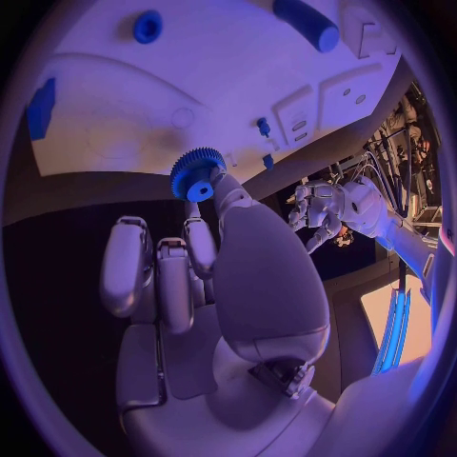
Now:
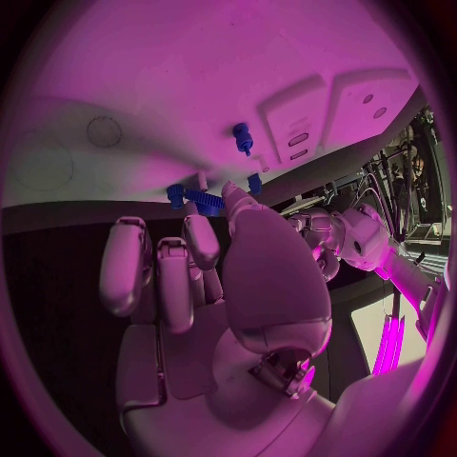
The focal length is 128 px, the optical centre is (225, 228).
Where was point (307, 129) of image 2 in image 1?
[304, 118]
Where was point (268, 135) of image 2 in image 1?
[278, 124]
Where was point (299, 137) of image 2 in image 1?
[299, 124]
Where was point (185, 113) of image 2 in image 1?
[231, 112]
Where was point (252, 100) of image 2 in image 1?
[269, 104]
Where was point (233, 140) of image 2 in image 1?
[257, 129]
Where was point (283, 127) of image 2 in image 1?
[288, 118]
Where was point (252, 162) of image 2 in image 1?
[267, 144]
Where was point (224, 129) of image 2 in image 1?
[251, 122]
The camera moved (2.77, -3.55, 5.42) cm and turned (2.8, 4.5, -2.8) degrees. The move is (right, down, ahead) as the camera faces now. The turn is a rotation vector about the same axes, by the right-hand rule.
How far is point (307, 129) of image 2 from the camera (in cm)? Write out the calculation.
In image 1: (304, 118)
Lens distortion: too large to triangulate
Depth: about 9.6 cm
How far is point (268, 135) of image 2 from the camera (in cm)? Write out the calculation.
In image 1: (278, 124)
Lens distortion: too large to triangulate
Depth: about 10.9 cm
